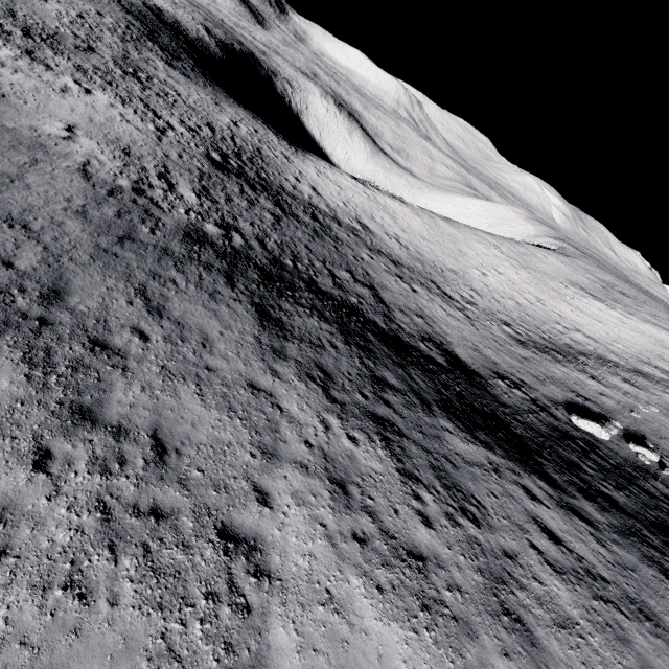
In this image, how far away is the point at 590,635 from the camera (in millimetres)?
7383

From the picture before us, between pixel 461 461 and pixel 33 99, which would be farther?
pixel 33 99

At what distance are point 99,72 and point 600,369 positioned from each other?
1750 inches

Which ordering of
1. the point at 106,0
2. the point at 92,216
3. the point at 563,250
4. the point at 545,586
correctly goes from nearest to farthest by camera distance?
the point at 545,586, the point at 92,216, the point at 106,0, the point at 563,250

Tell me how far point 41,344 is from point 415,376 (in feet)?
40.7

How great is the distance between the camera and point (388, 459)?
9594mm

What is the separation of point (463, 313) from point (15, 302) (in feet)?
83.1

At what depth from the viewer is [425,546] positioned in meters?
7.80

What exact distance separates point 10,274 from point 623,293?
6142 cm

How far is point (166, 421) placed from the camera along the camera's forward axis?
777 centimetres

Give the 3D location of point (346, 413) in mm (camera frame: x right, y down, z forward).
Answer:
(378, 2481, 10516)

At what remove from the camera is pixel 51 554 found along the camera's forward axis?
521 centimetres

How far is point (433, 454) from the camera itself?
10.6 meters

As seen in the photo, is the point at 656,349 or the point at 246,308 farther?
the point at 656,349

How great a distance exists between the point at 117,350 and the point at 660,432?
1053 inches

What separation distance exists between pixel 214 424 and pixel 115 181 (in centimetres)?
1423

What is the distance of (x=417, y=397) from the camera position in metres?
13.0

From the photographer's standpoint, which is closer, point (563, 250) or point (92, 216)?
point (92, 216)

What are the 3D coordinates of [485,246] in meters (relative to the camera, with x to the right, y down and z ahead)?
(19.61, -11.47, 43.44)

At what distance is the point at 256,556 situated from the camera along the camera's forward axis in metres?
6.36

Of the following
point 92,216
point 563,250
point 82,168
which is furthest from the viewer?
point 563,250

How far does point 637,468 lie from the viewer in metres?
14.7

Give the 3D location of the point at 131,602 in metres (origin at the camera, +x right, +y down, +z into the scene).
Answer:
(-3.13, 4.12, 5.14)
